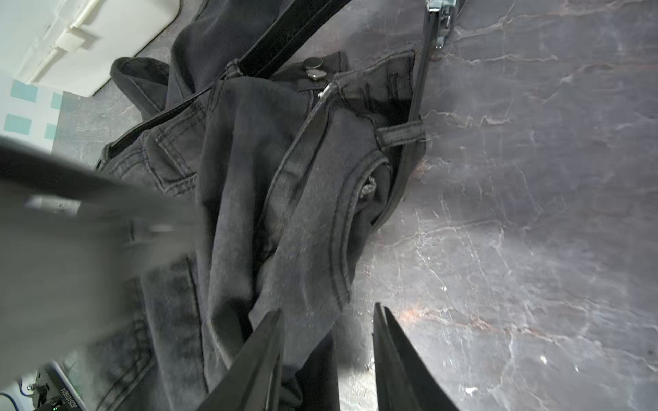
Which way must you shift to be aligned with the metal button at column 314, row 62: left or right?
left

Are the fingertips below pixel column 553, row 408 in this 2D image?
no

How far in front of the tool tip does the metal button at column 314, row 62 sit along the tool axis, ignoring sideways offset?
17.9 centimetres

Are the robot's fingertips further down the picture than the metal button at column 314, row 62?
yes

